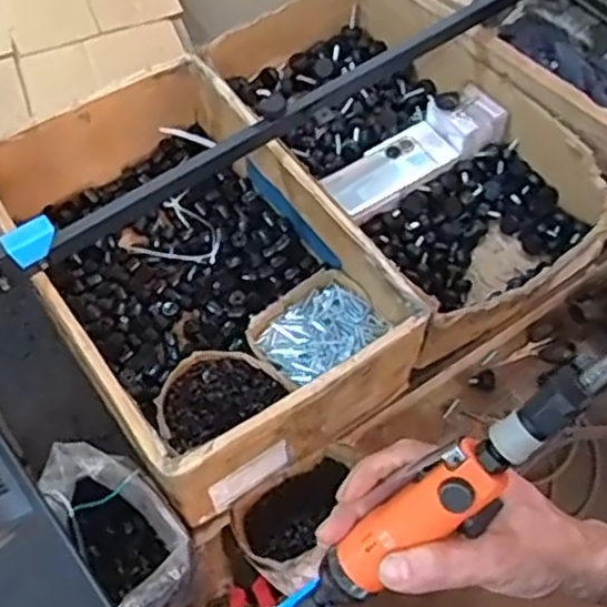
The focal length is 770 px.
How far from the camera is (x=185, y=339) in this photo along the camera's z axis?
102.6 centimetres

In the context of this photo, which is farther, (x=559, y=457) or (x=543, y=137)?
(x=559, y=457)

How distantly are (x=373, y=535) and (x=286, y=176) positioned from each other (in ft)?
2.012

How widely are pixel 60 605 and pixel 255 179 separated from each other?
2.177 feet

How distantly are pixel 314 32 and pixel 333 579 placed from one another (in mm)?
1007

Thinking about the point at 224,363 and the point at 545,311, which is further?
the point at 545,311

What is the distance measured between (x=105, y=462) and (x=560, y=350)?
0.642 meters

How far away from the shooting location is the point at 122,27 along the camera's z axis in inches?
88.74

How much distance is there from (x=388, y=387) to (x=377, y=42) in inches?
24.78

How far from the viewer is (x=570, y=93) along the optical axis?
3.456 feet

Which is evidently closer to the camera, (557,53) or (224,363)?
(224,363)

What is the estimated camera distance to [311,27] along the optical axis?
1271 millimetres

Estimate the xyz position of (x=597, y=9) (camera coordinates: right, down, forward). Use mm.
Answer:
(404, -403, 1091)

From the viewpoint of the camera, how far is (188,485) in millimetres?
802

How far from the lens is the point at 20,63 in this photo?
2.145 m

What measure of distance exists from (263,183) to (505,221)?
0.350 meters

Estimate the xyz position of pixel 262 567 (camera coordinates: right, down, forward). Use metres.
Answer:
(-0.045, 0.290, 0.840)

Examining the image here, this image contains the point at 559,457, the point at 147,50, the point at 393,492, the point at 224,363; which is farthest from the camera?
the point at 147,50

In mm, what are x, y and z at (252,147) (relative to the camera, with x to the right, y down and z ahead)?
(-65, -200, 999)

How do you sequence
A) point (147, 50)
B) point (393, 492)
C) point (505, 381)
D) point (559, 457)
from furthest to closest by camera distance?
point (147, 50) → point (559, 457) → point (505, 381) → point (393, 492)

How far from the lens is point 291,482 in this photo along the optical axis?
36.88 inches

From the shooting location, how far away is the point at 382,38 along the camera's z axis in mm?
1287

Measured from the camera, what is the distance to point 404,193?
109.8 centimetres
